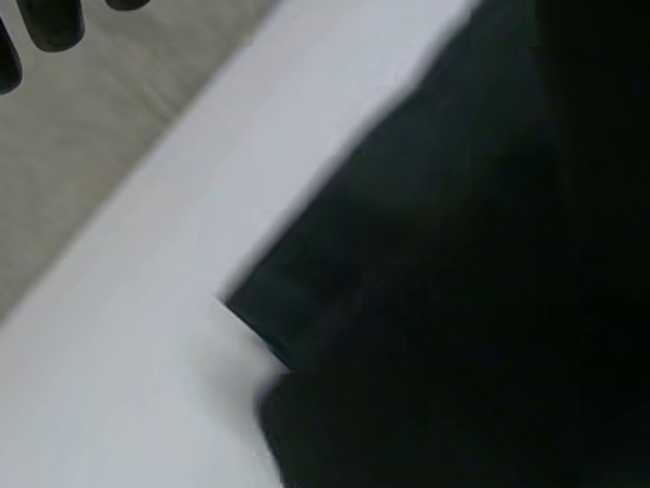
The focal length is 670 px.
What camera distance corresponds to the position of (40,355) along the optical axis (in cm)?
49.4

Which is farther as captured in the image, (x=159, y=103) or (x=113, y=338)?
(x=159, y=103)

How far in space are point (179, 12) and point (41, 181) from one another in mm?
203

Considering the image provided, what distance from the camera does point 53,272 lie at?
581 millimetres

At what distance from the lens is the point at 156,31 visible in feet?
1.99

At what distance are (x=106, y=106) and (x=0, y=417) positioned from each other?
286 mm

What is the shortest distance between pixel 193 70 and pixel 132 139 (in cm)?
8.9

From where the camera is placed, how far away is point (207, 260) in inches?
17.52

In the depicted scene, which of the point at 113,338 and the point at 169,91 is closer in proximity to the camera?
the point at 113,338

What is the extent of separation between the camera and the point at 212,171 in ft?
1.71

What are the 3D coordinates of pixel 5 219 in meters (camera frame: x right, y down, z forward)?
(-0.282, -0.022, 0.566)

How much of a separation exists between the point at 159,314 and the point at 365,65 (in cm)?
22.7

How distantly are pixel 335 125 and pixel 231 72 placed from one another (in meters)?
0.21

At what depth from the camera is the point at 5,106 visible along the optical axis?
0.55 m

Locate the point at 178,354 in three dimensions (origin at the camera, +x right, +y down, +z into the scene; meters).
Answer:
(-0.089, 0.066, 0.397)

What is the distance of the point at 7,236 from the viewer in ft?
1.87

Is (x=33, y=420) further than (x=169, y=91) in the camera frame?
No

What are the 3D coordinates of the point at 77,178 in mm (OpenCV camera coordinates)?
(-226, -60, 593)

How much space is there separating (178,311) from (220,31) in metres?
0.33

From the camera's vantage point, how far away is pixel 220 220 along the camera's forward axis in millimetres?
466

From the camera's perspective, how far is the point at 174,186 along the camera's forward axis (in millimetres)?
544
